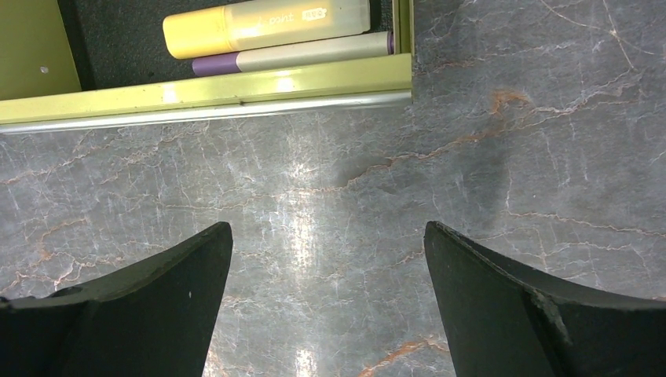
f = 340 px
Q: Right or left — which way should the gripper go to line up with the drawer located at (204, 90)?
A: left
Q: With the yellow highlighter located at (267, 25) as the fixed target, is the drawer located at (204, 90) moved down or up in the image?
A: up
Q: If I nudge the gripper to the left, will it move away from the yellow highlighter located at (267, 25)? (yes/no)
A: No.
